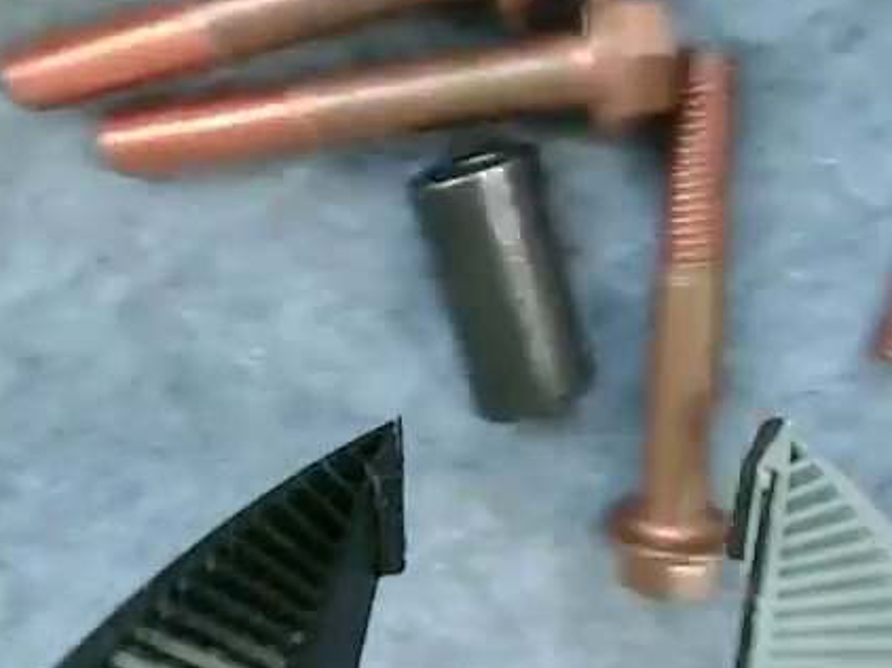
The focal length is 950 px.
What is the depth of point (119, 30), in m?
0.12
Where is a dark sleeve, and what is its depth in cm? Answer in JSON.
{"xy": [506, 282], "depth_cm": 11.8}
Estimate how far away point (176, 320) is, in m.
0.14
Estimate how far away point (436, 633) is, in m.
0.15
